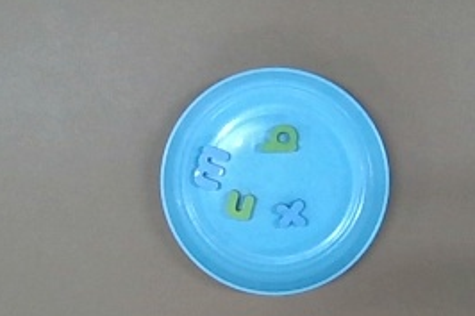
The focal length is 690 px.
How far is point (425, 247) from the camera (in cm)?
63.7
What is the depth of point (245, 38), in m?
0.62
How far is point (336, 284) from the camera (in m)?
0.64
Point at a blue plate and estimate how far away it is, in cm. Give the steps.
Location: (259, 175)
Edges: (194, 261), (355, 100)
Apparent size = sqrt((355 - 194)**2 + (261 - 100)**2) = 228 px
Real size ~ 20.1 cm
Distance = focal length * real size / apparent size = 690 * 20.1 / 228 = 60.8 cm
